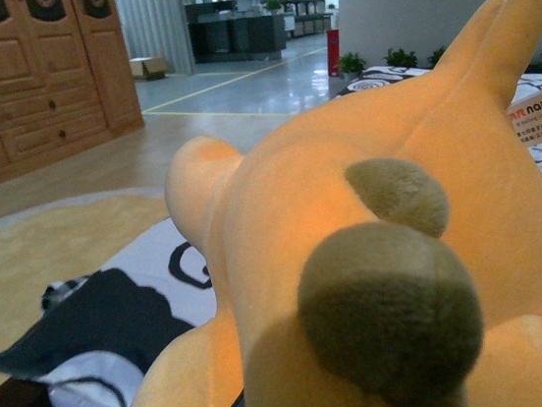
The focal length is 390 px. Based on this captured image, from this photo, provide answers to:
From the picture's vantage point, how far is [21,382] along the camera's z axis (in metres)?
0.38

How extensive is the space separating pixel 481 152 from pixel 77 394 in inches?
13.12

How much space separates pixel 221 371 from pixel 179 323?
0.24m

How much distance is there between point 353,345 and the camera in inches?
1.92

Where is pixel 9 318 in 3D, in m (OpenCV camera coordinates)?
(-0.802, 0.352, 1.205)

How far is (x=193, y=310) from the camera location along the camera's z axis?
1.074 feet

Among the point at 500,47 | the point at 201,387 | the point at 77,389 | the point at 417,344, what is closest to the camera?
the point at 417,344

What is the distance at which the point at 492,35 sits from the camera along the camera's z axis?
0.14 m

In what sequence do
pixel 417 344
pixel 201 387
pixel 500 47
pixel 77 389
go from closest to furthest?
pixel 417 344, pixel 201 387, pixel 500 47, pixel 77 389

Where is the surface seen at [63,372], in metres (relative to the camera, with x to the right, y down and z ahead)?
(-0.166, 0.135, 0.312)

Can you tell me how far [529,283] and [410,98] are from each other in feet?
0.22

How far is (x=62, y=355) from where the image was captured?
0.32 meters

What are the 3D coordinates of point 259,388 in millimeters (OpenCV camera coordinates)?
(-2, 28, 57)

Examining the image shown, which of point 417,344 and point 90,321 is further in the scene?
point 90,321

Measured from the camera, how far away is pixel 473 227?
0.11 meters

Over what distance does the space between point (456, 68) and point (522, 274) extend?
0.07 m

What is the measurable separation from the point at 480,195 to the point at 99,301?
33.8 cm

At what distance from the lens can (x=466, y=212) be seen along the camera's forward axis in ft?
0.36

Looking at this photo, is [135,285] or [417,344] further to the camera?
[135,285]

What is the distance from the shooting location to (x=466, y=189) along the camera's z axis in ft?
0.37

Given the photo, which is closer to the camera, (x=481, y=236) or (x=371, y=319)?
(x=371, y=319)

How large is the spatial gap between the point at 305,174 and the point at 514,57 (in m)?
0.11

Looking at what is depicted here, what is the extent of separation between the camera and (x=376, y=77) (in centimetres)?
122.7
